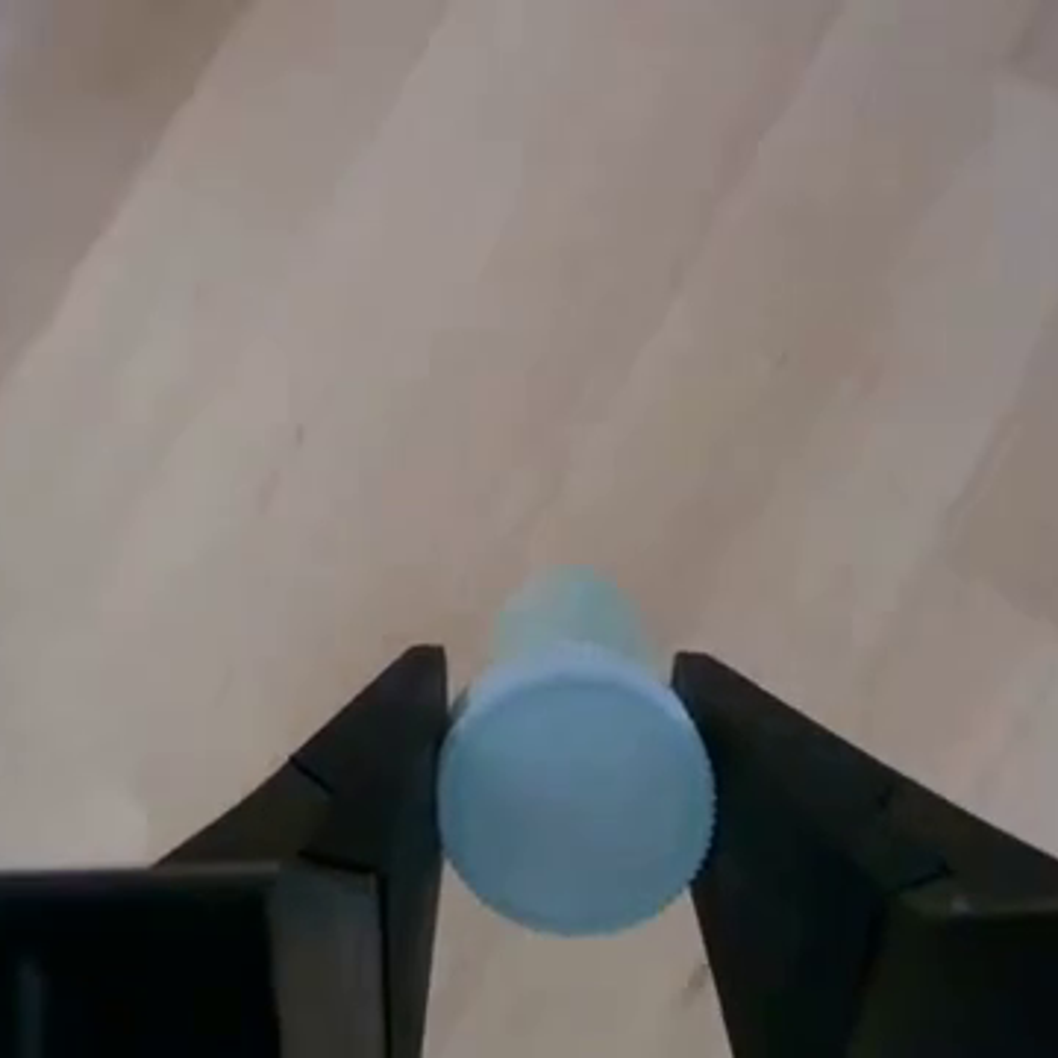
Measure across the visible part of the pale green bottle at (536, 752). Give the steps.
Physical size ≈ 2.4 cm
Edge pixels: (442, 752), (706, 752)
Size in pixels = 706 - 442 = 264 px
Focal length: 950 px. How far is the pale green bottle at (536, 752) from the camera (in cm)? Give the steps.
Depth = focal length · physical size / size in pixels = 950 · 2.4 / 264 = 8.6 cm
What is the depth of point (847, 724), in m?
0.25
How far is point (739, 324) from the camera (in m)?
0.26
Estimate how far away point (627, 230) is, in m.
0.26
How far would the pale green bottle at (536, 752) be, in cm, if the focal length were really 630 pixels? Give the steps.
Depth = focal length · physical size / size in pixels = 630 · 2.4 / 264 = 5.7 cm
